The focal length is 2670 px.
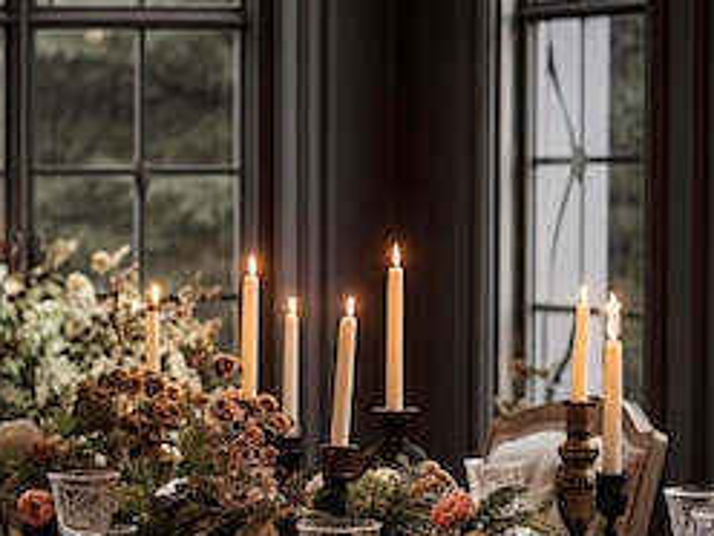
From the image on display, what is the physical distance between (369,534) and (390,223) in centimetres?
336

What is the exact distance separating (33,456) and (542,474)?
3.11 ft

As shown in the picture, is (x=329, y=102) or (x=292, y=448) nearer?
(x=292, y=448)

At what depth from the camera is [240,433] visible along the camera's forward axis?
3933mm

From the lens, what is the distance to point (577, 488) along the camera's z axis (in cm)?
357

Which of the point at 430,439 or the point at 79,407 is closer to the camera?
the point at 79,407

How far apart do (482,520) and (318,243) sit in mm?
2948

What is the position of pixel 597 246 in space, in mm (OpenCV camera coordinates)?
(557, -50, 6208)

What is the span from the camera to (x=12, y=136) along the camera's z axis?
6372mm

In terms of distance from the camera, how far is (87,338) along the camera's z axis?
600 cm

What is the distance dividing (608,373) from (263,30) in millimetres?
3099

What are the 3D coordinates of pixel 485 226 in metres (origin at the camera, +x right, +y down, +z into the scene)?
(0.31, -0.10, 6.40)

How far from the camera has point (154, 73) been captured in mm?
6535

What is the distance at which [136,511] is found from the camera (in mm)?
3970

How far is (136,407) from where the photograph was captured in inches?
165

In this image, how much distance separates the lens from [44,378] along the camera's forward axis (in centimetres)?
590

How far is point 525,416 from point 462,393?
152 cm

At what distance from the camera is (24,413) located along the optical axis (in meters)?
5.85

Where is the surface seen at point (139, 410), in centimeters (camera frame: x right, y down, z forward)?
(-34, 22, 416)

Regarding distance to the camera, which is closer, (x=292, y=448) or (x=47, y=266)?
(x=292, y=448)

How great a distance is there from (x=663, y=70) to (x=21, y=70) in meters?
1.58
